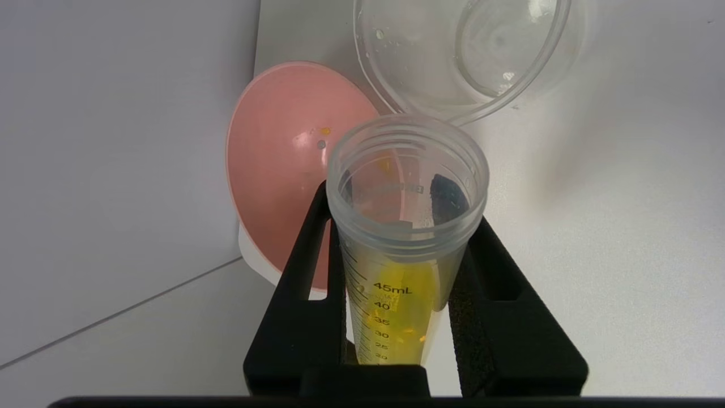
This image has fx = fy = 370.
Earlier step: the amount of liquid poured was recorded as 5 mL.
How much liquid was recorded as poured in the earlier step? 5 mL
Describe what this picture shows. A black gripper holds a clear, marked tube with something yellow in it, above a pale surface with a bowl and a clear container on it.
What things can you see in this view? I can see a clear tube with markings held in a black gripper, a pink bowl and a clear plastic container on a pale surface.
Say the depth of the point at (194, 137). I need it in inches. About 12.5 inches
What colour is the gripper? The gripper is black.
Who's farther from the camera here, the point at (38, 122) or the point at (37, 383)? The point at (37, 383)
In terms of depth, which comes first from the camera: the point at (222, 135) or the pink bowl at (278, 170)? The pink bowl at (278, 170)
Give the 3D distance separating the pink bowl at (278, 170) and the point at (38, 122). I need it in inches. About 6.0 inches
